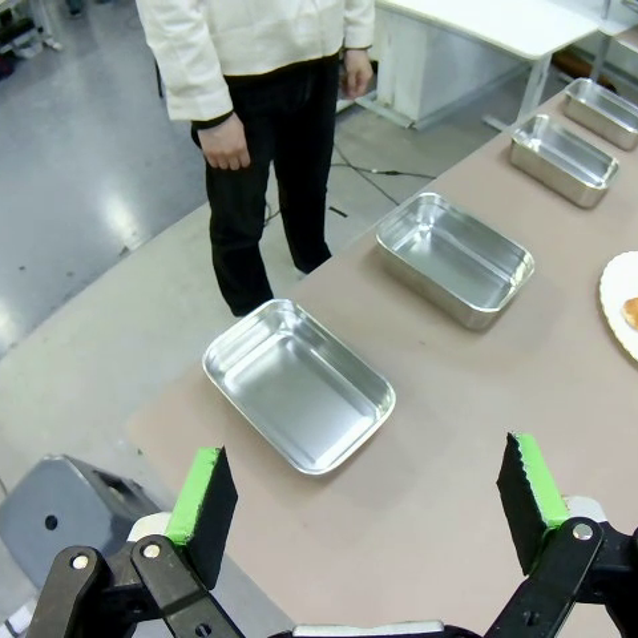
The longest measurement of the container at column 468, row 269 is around 19.1 cm.
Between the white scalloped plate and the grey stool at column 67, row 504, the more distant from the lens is the grey stool.
